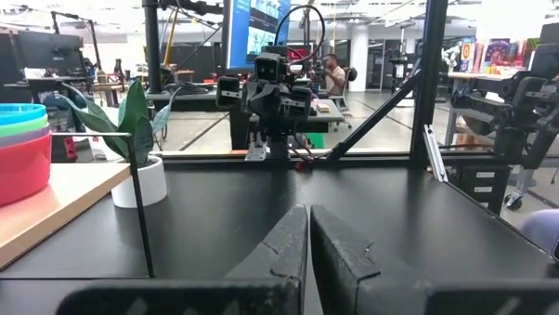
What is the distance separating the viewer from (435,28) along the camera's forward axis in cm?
67.0

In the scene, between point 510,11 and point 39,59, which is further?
point 39,59

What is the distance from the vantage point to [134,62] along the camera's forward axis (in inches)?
173.70

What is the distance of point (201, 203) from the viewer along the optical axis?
22.24 inches

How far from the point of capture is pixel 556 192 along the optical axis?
8.467ft

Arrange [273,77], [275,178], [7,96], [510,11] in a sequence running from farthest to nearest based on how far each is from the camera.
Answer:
[7,96]
[510,11]
[275,178]
[273,77]

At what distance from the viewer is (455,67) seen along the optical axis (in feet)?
11.47

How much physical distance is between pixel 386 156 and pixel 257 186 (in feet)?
1.21

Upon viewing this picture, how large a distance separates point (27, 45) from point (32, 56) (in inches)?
5.16

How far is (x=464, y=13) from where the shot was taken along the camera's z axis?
11.649 ft

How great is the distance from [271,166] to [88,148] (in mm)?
3904

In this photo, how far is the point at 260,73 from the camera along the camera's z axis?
585mm

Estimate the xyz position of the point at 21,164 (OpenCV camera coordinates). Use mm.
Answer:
(-202, 5, 234)

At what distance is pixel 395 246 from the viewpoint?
0.42 metres

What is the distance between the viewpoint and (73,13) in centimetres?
416.5

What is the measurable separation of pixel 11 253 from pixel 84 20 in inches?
201.92

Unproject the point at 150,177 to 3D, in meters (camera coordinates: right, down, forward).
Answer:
(-0.238, 0.036, 0.557)

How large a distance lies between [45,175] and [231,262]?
0.23 m

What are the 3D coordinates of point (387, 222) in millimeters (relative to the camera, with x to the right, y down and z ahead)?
(176, 106, 486)

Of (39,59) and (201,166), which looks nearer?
(201,166)

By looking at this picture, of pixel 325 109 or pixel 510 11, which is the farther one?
pixel 510 11

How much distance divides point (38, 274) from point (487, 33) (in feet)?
13.55

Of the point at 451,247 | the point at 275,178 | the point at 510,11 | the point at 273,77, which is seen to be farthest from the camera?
the point at 510,11
